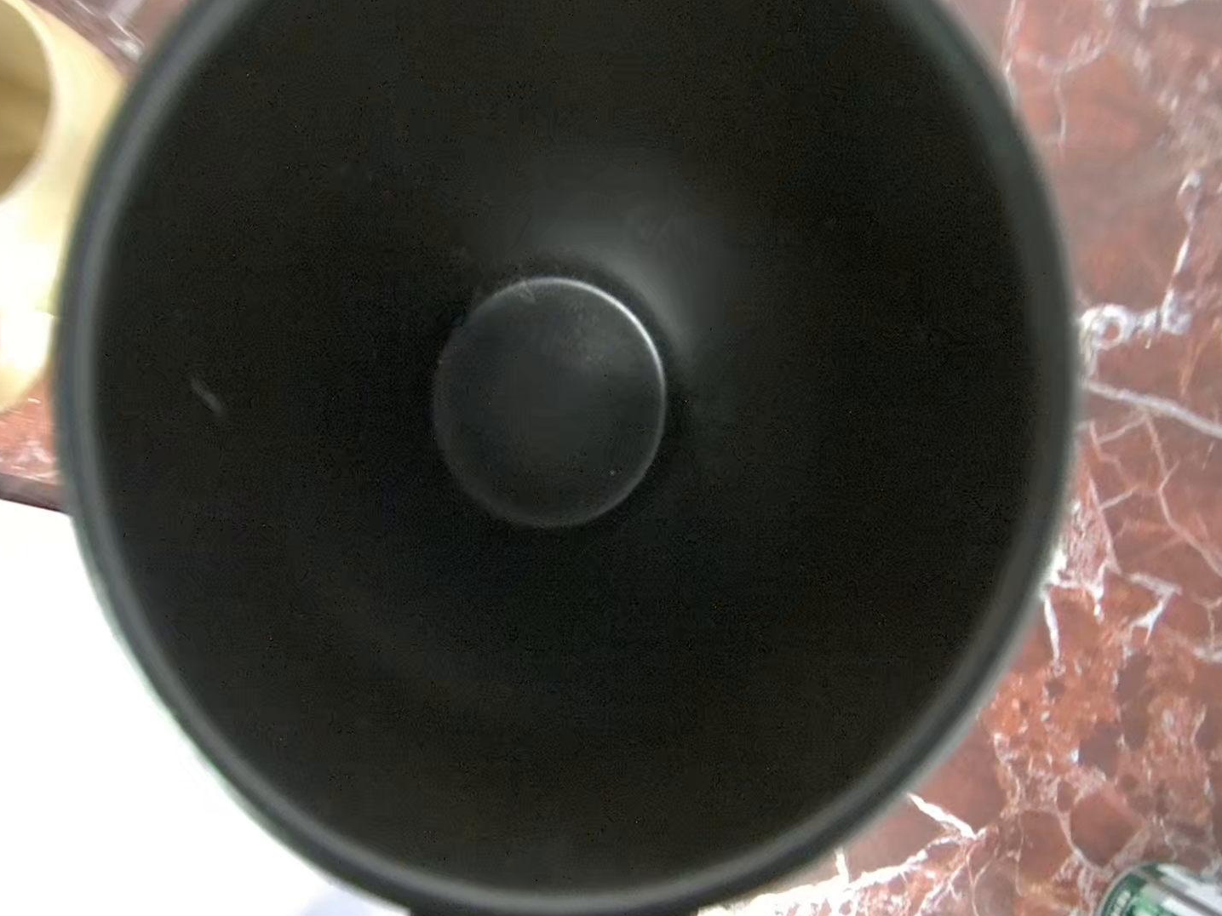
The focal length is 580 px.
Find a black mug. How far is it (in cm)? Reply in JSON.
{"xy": [568, 364], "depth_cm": 14.2}
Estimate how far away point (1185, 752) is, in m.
0.300
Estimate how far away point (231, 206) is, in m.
0.062
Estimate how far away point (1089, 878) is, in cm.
29.0
